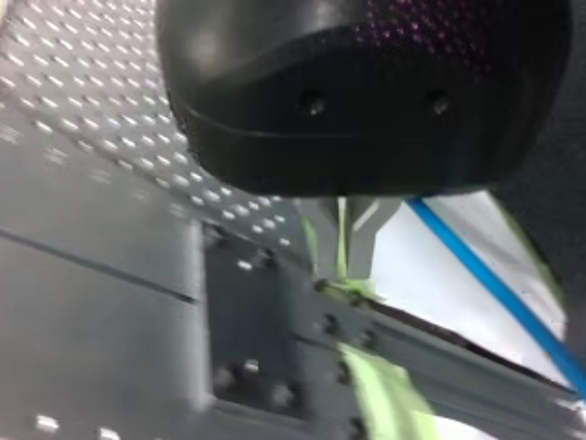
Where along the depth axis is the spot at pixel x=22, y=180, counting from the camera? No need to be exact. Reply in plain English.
Somewhere near 23cm.
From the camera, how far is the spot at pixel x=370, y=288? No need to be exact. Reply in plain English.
I'd say 36cm.
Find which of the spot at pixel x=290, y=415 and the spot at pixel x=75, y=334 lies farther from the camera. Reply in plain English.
I think the spot at pixel x=290, y=415.
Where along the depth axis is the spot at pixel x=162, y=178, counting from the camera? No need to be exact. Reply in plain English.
It's about 29cm away.
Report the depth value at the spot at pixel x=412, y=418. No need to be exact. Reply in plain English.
Close to 29cm.
